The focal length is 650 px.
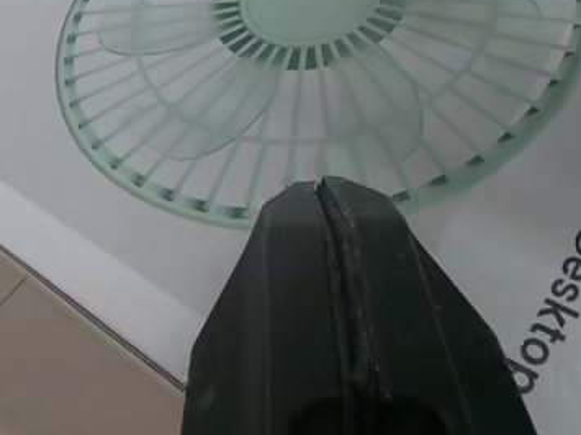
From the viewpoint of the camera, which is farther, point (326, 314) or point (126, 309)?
point (126, 309)

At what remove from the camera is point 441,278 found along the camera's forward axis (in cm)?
7.9

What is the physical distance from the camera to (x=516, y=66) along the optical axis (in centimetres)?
11.2

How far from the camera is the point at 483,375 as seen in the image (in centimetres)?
6.5

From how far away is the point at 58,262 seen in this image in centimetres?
10.8

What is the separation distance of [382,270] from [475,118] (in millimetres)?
45

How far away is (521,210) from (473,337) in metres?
0.04

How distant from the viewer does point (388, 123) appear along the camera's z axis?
110 mm

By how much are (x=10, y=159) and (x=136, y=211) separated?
0.102 ft

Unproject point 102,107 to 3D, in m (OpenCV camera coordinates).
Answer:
(-0.036, -0.021, 0.124)

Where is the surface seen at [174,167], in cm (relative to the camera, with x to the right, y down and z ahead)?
(-2.0, -0.9, 11.3)

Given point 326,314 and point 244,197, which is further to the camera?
point 244,197

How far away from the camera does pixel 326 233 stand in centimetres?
8.6

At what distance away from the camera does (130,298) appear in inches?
4.00

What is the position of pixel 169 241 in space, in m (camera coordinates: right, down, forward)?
(-0.019, 0.004, 0.105)

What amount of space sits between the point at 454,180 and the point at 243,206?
0.112ft

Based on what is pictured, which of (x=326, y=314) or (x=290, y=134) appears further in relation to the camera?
(x=290, y=134)

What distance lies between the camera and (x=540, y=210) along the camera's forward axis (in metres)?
0.10

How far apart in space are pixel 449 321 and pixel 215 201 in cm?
4.9

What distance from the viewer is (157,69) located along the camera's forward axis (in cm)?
12.6
